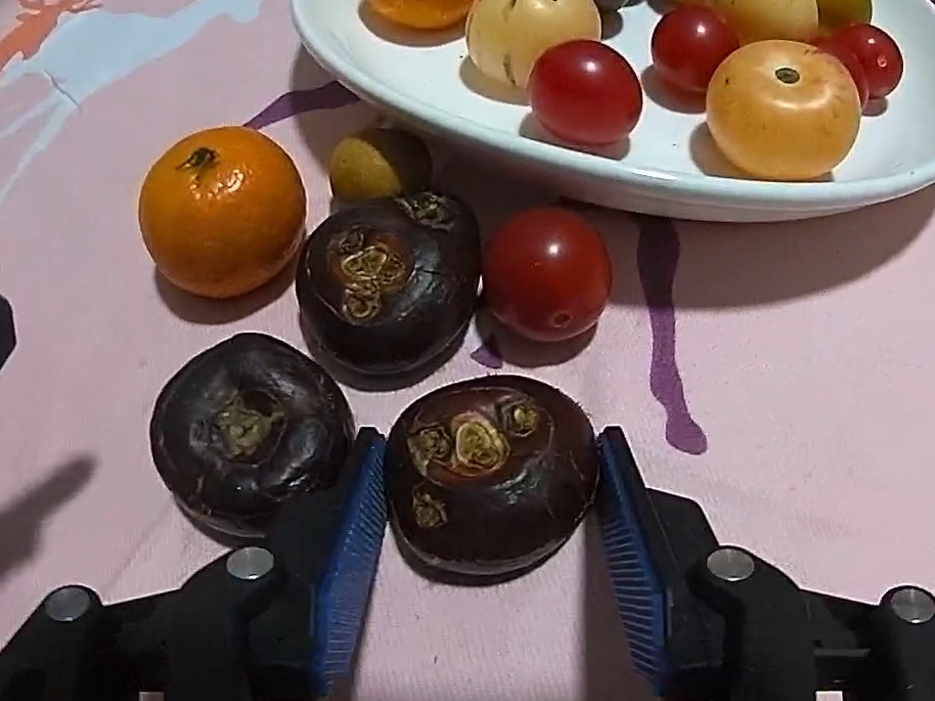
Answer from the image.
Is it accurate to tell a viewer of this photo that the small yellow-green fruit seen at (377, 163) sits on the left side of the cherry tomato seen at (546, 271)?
Yes.
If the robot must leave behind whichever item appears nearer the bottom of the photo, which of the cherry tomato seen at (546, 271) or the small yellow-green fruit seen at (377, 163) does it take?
The small yellow-green fruit.
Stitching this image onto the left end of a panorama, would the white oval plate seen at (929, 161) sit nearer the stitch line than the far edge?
Yes.
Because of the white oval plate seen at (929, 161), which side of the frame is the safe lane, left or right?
Left.
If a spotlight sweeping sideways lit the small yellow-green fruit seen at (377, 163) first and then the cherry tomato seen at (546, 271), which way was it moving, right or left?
Right.
